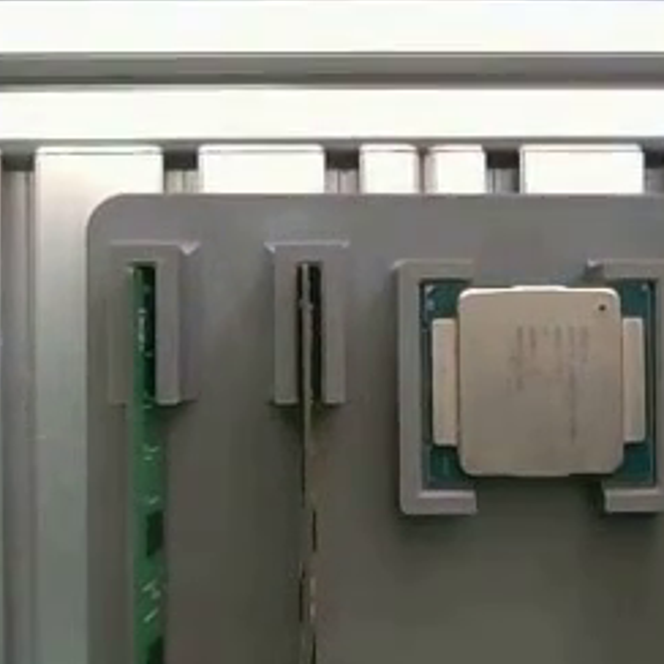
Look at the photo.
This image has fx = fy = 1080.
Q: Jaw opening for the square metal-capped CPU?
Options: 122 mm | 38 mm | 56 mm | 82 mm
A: 38 mm
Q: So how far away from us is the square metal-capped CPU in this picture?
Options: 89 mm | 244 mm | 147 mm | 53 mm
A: 244 mm
